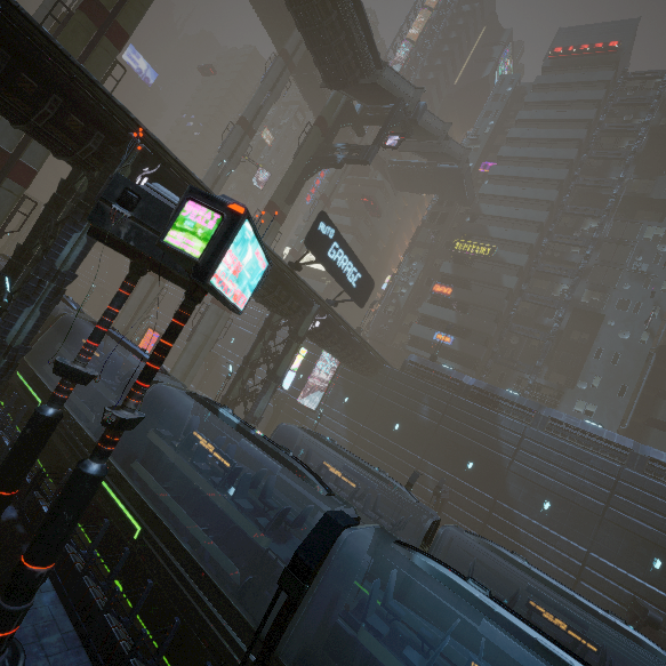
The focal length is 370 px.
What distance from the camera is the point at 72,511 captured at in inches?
258

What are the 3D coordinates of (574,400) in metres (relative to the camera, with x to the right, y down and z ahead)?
(24.87, 7.00, 37.98)

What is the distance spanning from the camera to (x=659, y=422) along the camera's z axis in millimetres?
35948

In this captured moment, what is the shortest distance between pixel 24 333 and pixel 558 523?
31839 millimetres

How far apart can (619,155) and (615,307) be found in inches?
798

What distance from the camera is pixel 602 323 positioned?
39.5 m

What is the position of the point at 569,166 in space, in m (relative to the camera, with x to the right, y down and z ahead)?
(29.02, -20.44, 45.78)

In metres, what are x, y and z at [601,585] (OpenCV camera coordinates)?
(16.86, 15.88, 22.89)

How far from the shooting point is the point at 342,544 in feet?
25.8

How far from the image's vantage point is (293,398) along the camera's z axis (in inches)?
1498

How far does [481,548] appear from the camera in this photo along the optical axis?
2626 centimetres

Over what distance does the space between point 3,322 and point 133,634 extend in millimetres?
10408

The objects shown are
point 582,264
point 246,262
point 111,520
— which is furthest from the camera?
point 582,264

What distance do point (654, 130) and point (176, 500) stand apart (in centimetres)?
6206

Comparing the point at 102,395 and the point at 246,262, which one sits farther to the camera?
the point at 102,395

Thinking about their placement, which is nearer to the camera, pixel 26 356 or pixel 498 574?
pixel 26 356

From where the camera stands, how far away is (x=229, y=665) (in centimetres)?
755

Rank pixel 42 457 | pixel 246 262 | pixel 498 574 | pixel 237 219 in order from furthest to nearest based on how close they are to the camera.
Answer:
1. pixel 498 574
2. pixel 42 457
3. pixel 246 262
4. pixel 237 219

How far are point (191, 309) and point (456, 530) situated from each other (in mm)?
28003

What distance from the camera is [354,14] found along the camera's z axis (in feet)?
80.1

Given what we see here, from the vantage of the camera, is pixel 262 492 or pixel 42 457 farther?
pixel 42 457

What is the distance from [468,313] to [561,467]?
21053 millimetres

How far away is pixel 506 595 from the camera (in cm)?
2483
